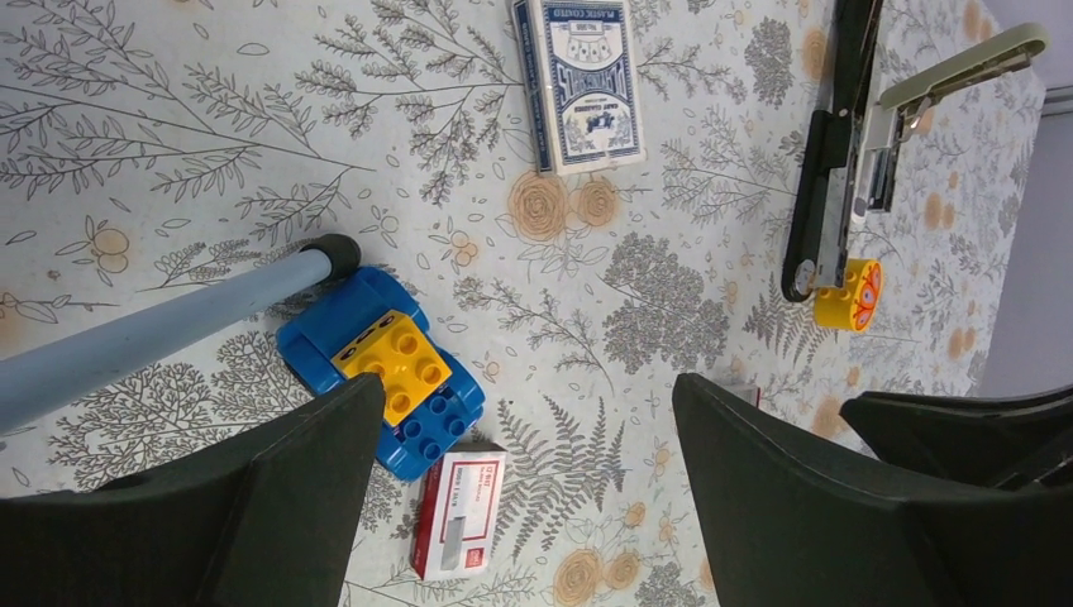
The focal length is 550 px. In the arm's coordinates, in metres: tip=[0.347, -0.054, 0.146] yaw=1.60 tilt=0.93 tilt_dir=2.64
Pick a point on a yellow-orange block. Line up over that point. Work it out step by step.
Yellow-orange block: pixel (392, 353)
Going straight down, the gripper lands at: (426, 340)
Offset right in the image: about -0.013 m
Offset up in the image: about -0.004 m
Image right, in the arm's axes = (cos(yaw), sin(yaw)) = (cos(1.60), sin(1.60)) = (-0.029, 1.000)
Image up, in the arm's axes = (-sin(yaw), cos(yaw)) = (-1.000, -0.029)
Move = offset right * image right + offset up * image up = -0.013 * (-0.029, 1.000) + (-0.004) * (-1.000, -0.029) = (0.004, -0.013) m
New position = tip + move = (0.347, -0.054) + (0.004, -0.013) = (0.351, -0.067) m
Length of the move = sqrt(0.004^2 + (-0.013)^2) = 0.014 m
Lined up to begin with (within 0.02 m)? 0.014 < 0.02, so yes
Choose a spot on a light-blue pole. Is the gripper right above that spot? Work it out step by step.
Light-blue pole: pixel (53, 373)
Going straight down, the gripper lands at: (426, 340)
Offset right in the image: about -0.102 m
Offset up in the image: about 0.010 m, after correcting for the viewing angle (in raw pixels, the point is below the landing spot)
Image right, in the arm's axes = (cos(yaw), sin(yaw)) = (cos(1.60), sin(1.60)) = (-0.029, 1.000)
Image up, in the arm's axes = (-sin(yaw), cos(yaw)) = (-1.000, -0.029)
Move = offset right * image right + offset up * image up = -0.102 * (-0.029, 1.000) + 0.010 * (-1.000, -0.029) = (-0.007, -0.102) m
New position = tip + move = (0.347, -0.054) + (-0.007, -0.102) = (0.340, -0.156) m
Length of the move = sqrt((-0.007)^2 + (-0.102)^2) = 0.102 m
Lined up (within 0.02 m)? 0.102 >= 0.02, so no
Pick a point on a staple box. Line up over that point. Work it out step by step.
Staple box: pixel (463, 481)
Going straight down, the gripper lands at: (426, 340)
Offset right in the image: about 0.037 m
Offset up in the image: about -0.082 m
Image right, in the arm's axes = (cos(yaw), sin(yaw)) = (cos(1.60), sin(1.60)) = (-0.029, 1.000)
Image up, in the arm's axes = (-sin(yaw), cos(yaw)) = (-1.000, -0.029)
Move = offset right * image right + offset up * image up = 0.037 * (-0.029, 1.000) + (-0.082) * (-1.000, -0.029) = (0.081, 0.039) m
New position = tip + move = (0.347, -0.054) + (0.081, 0.039) = (0.428, -0.015) m
Length of the move = sqrt(0.081^2 + 0.039^2) = 0.090 m
Lined up to begin with (within 0.02 m)? 0.090 >= 0.02, so no
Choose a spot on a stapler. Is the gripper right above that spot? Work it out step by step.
Stapler: pixel (858, 132)
Going straight down, the gripper lands at: (426, 340)
Offset right in the image: about 0.366 m
Offset up in the image: about 0.127 m
Image right, in the arm's axes = (cos(yaw), sin(yaw)) = (cos(1.60), sin(1.60)) = (-0.029, 1.000)
Image up, in the arm's axes = (-sin(yaw), cos(yaw)) = (-1.000, -0.029)
Move = offset right * image right + offset up * image up = 0.366 * (-0.029, 1.000) + 0.127 * (-1.000, -0.029) = (-0.138, 0.362) m
New position = tip + move = (0.347, -0.054) + (-0.138, 0.362) = (0.209, 0.308) m
Length of the move = sqrt((-0.138)^2 + 0.362^2) = 0.387 m
Lined up (within 0.02 m)? 0.387 >= 0.02, so no
